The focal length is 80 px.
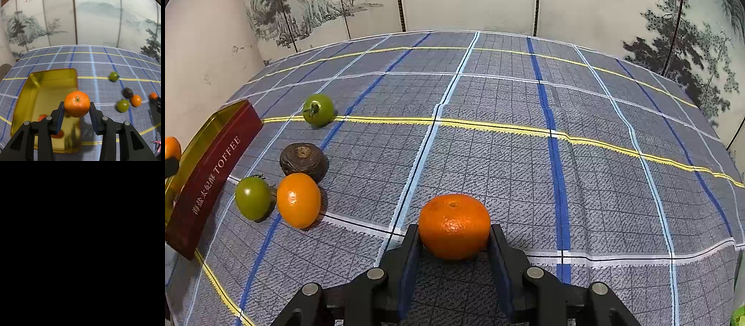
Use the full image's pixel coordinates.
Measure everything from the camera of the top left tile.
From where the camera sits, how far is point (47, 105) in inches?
8.09

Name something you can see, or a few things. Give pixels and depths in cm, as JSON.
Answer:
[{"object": "toffee tin", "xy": [53, 79], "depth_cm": 27.5}, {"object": "stem-up mandarin", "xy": [77, 103], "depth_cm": 9.8}]

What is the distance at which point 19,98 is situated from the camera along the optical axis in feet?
0.555

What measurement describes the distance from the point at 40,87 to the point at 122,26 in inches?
37.94

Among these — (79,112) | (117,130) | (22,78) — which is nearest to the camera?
(117,130)

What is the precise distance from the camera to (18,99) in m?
0.163

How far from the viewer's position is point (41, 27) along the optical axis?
2.681 ft

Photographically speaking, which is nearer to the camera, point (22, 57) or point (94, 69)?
point (94, 69)

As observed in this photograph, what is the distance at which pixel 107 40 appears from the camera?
76.4 centimetres

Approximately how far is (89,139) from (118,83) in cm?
21.8

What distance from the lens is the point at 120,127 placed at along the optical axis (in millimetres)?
62

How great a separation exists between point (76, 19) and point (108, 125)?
892 millimetres

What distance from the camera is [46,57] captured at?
0.422m

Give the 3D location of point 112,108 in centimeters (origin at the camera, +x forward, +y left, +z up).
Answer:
(19.9, -9.6, -8.0)

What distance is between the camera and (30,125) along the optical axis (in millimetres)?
57

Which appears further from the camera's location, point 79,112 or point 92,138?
point 92,138

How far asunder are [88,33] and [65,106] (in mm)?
855

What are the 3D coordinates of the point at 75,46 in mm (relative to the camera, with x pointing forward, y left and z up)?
(521, 32, 254)
